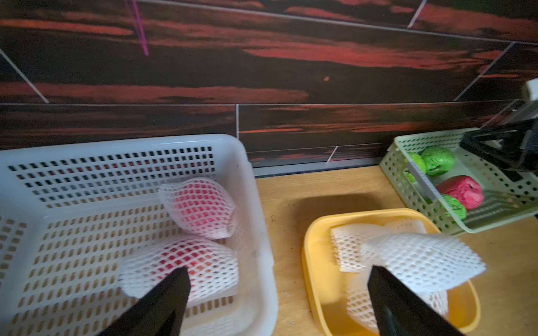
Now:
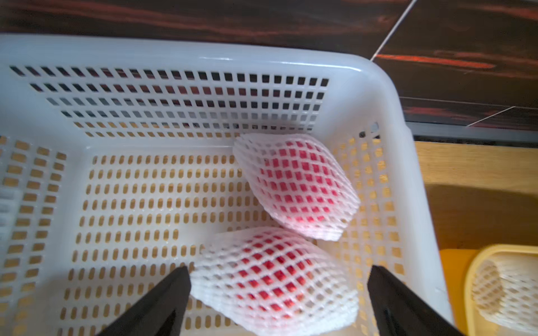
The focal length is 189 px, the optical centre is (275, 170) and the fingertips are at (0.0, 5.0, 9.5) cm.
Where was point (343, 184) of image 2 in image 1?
[223, 198]
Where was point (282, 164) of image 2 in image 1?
[187, 195]
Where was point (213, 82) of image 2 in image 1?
[142, 157]
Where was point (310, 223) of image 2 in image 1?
[205, 225]
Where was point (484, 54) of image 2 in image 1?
[290, 124]
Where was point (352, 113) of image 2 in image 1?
[229, 162]
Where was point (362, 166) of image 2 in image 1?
[237, 188]
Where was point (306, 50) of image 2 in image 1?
[193, 135]
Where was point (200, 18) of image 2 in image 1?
[133, 128]
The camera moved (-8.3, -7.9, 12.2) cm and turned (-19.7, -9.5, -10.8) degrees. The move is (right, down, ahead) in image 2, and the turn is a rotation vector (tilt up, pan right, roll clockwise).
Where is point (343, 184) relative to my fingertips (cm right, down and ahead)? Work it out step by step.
In image 1: (223, 198)
Lens distortion: small
Corrected for the turn = (223, 198) rotated by (19.7, 9.5, 10.8) degrees = (257, 125)
Disparity in x = 257 - 343 = -86 px
Pixels from centre = 257 - 275 = -18 px
Depth = (focal length * move right - pixels from centre * move ahead) / disparity = (189 * (-8.3) - (-18) * 12.2) / (-86) = (-1568.7 - (-219.6)) / (-86) = -1349.1 / (-86) = 15.7 cm
Right of the camera = (x - centre x) * depth / focal length = (343 - 275) * 15.7 / 189 = 5.6 cm
Down from the camera = (y - centre y) * depth / focal length = (184 - 170) * 15.7 / 189 = 1.2 cm
Offset = (right, down, depth) - fingertips = (5.6, 1.2, 15.7) - (0.0, 5.0, 9.5) = (5.6, -3.8, 6.2) cm
If I closed now, would that point be between the fingertips? no
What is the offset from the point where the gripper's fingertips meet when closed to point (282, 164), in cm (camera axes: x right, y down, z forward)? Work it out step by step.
In image 1: (187, 195)
Lens distortion: small
Corrected for the turn = (187, 195) rotated by (19.7, 9.5, 10.8) degrees = (224, 116)
Disparity in x = 224 - 282 = -58 px
Pixels from centre = 224 - 275 = -51 px
Depth = (focal length * move right - pixels from centre * move ahead) / disparity = (189 * (-8.3) - (-51) * 12.2) / (-58) = (-1568.7 - (-622.2)) / (-58) = -946.5 / (-58) = 16.3 cm
Right of the camera = (x - centre x) * depth / focal length = (282 - 275) * 16.3 / 189 = 0.6 cm
Down from the camera = (y - centre y) * depth / focal length = (164 - 170) * 16.3 / 189 = -0.5 cm
Offset = (right, down, depth) - fingertips = (0.6, -0.5, 16.3) - (0.0, 5.0, 9.5) = (0.6, -5.5, 6.8) cm
If I closed now, would that point be between the fingertips? no
